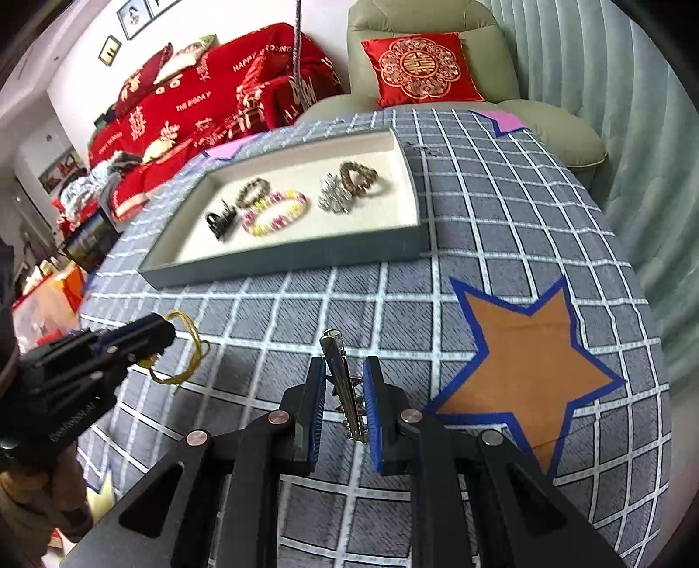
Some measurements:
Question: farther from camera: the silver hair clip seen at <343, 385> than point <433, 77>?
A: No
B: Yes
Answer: A: No

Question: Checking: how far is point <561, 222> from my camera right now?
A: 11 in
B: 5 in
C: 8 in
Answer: C: 8 in

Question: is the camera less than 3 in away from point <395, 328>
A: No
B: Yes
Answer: A: No

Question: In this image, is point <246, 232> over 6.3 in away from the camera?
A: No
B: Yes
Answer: B: Yes

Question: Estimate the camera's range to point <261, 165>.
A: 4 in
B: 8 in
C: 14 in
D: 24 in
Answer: C: 14 in

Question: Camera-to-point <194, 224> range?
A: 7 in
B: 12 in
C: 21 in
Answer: B: 12 in

